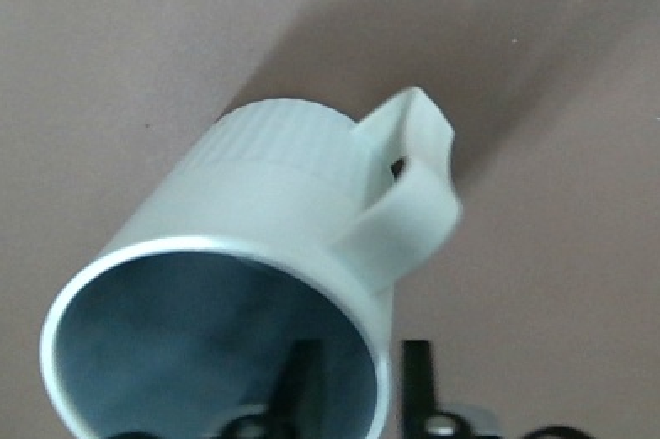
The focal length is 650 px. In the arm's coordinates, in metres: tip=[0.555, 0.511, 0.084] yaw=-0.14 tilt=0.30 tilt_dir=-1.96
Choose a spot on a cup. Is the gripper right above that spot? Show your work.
Cup: pixel (278, 236)
Going straight down, the gripper lands at: (361, 374)
Error right in the image ≈ -0.015 m
Error up in the image ≈ 0.046 m
Image right, in the arm's axes = (cos(yaw), sin(yaw)) = (cos(-0.14), sin(-0.14)) = (0.990, -0.140)
Image up, in the arm's axes = (-sin(yaw), cos(yaw)) = (0.140, 0.990)
Move = error right * image right + error up * image up = -0.015 * (0.990, -0.140) + 0.046 * (0.140, 0.990) = (-0.008, 0.048) m
Goal = tip + move = (0.555, 0.511) + (-0.008, 0.048) = (0.547, 0.559) m
Distance to move = sqrt((-0.008)^2 + 0.048^2) = 0.049 m
Lined up (within 0.02 m)? 0.049 >= 0.02, so no
